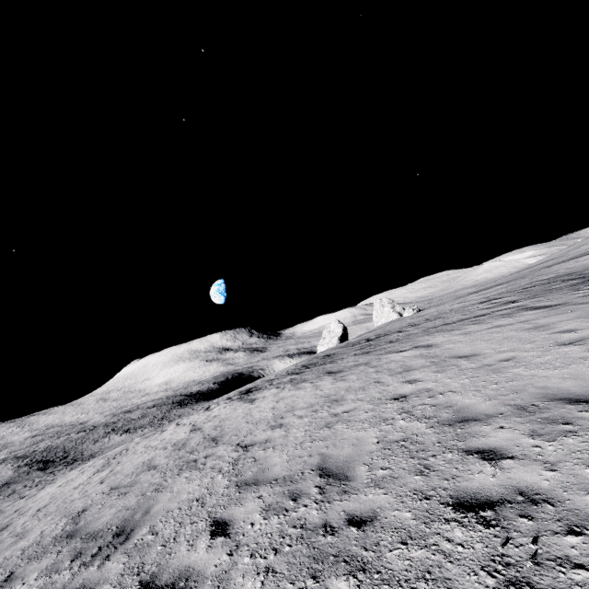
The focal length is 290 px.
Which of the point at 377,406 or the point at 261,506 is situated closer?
the point at 261,506

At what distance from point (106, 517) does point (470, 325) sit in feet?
45.0

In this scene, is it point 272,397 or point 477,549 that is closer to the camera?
point 477,549

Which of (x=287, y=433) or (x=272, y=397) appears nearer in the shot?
(x=287, y=433)

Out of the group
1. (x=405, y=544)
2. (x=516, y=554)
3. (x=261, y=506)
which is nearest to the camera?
(x=516, y=554)

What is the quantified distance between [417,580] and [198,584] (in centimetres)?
261

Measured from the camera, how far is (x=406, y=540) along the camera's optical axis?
3.16 meters

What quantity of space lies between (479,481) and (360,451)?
85.4 inches

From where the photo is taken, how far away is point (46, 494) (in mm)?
11789

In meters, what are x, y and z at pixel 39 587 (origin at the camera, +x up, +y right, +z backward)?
(-4.60, -4.01, -4.62)

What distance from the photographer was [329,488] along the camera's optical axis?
4625 mm

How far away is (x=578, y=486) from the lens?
3090 millimetres

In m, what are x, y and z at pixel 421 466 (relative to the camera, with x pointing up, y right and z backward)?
(-2.55, 1.88, -4.37)

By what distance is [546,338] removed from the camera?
7758mm

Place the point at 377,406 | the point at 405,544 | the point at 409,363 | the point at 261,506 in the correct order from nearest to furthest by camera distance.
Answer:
1. the point at 405,544
2. the point at 261,506
3. the point at 377,406
4. the point at 409,363

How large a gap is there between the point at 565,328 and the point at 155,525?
10742 millimetres

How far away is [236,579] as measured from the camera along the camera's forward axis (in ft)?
11.3

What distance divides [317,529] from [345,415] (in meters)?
3.87

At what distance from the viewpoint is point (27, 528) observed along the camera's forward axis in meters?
7.77

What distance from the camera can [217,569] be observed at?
3.72 m

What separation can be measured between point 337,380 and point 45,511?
1009 cm

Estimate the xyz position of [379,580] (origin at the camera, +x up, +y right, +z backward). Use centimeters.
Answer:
(-274, 82, -282)

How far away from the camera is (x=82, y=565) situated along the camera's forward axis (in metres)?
4.85
